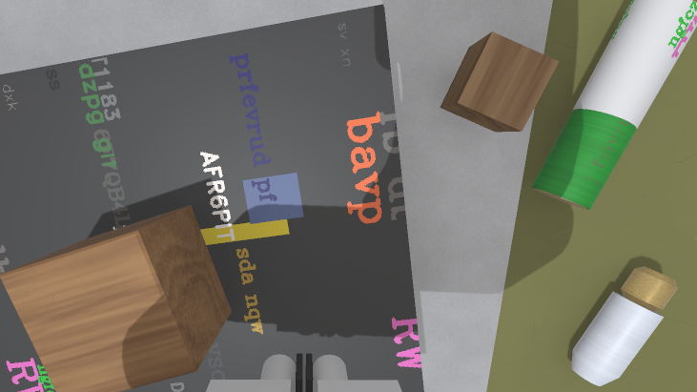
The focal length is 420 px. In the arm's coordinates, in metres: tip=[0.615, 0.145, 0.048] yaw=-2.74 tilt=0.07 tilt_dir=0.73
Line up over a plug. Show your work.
Plug: pixel (622, 326)
Where the gripper would land: (309, 332)
Gap right in the picture ≈ 0.119 m
Gap up in the picture ≈ 0.002 m
Picture right, in the arm's axes = (cos(yaw), sin(yaw)) = (cos(-2.74), sin(-2.74)) = (-0.920, -0.391)
Picture up, in the arm's axes = (-sin(yaw), cos(yaw)) = (0.391, -0.920)
Move = gap right × picture right + gap up × picture up = 0.119 × (-0.920, -0.391) + 0.002 × (0.391, -0.920) = (-0.109, -0.048) m
Target = tip + move = (0.615, 0.145) + (-0.109, -0.048) = (0.506, 0.097) m
Length of the move = √((-0.109)² + (-0.048)²) = 0.119 m
Already lined up (within 0.02 m)? 0.119 ≥ 0.02, so no
